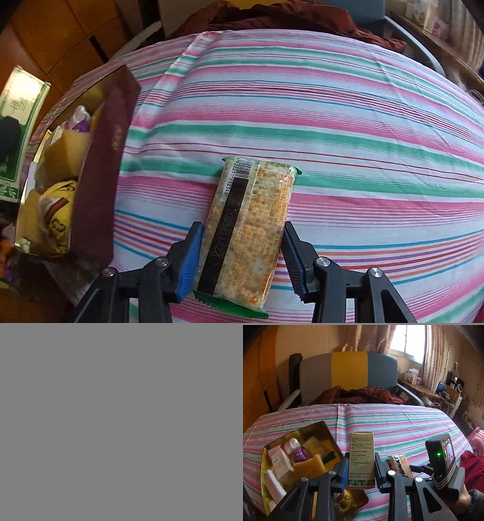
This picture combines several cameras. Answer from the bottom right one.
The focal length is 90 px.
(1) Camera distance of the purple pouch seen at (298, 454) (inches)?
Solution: About 9 inches from the camera.
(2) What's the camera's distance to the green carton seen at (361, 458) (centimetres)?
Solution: The depth is 10 centimetres.
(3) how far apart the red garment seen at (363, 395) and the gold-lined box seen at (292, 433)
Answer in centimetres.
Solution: Around 48 centimetres.
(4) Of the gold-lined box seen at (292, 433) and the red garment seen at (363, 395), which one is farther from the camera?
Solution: The red garment is farther.
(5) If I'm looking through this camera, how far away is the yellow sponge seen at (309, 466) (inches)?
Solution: Depth: 7 inches.
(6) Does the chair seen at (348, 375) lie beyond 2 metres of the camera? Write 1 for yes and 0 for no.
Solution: 0
